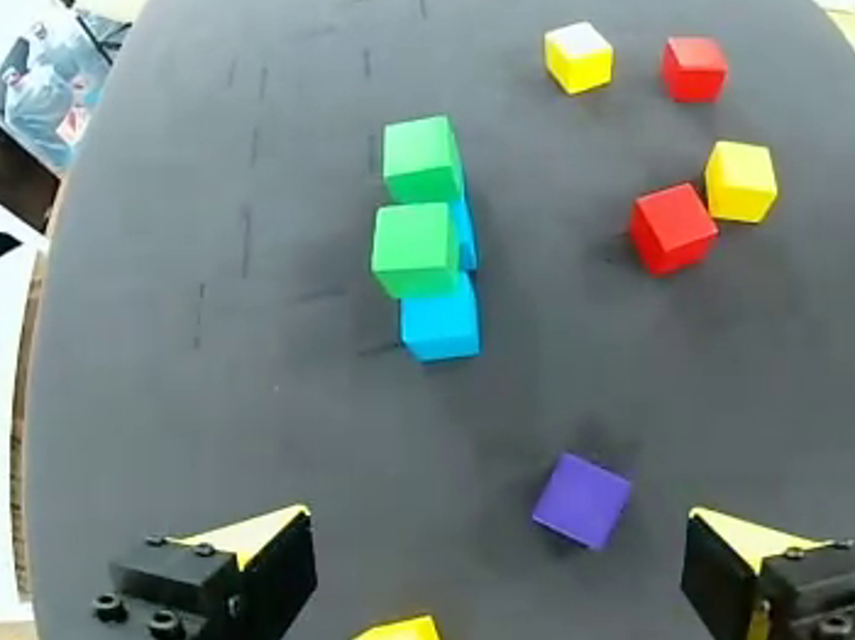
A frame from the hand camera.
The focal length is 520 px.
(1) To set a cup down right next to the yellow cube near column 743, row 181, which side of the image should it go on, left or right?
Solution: right
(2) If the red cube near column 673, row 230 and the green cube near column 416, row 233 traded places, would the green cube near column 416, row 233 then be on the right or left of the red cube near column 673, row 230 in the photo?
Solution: right
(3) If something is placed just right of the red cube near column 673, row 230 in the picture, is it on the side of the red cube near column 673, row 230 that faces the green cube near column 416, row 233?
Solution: no
